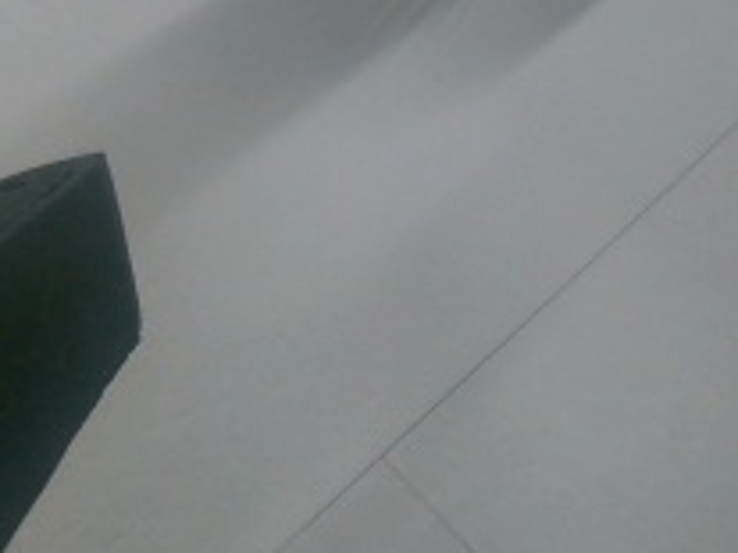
Along the camera's viewing axis, the surface at 686,526 is 18.2 cm out.
Between the surface at 479,48 and the surface at 372,258, the object deeper in the scene is the surface at 479,48.
The image puts the surface at 383,165 at a depth of 22.8 cm.
In the real scene, the surface at 383,165 and the surface at 101,44 are separated by 9.5 cm, point to point.
